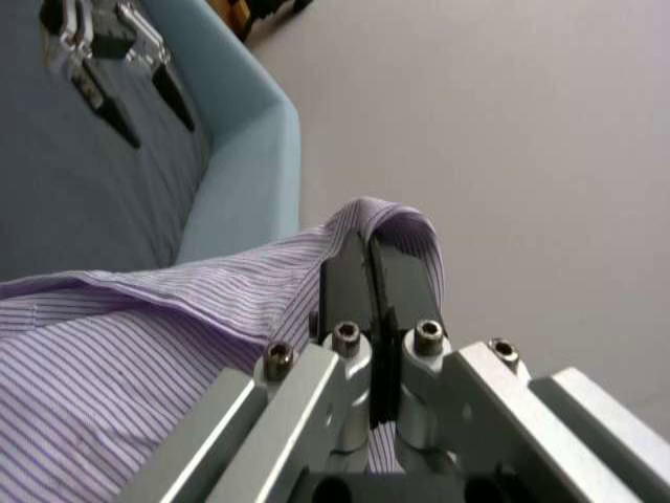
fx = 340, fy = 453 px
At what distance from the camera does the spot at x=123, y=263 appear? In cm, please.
83.2 cm

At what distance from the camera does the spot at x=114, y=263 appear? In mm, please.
805 mm

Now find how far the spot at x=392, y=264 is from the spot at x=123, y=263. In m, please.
0.890 m

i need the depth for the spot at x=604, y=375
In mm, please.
445 mm

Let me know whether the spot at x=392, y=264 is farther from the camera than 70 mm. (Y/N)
Y

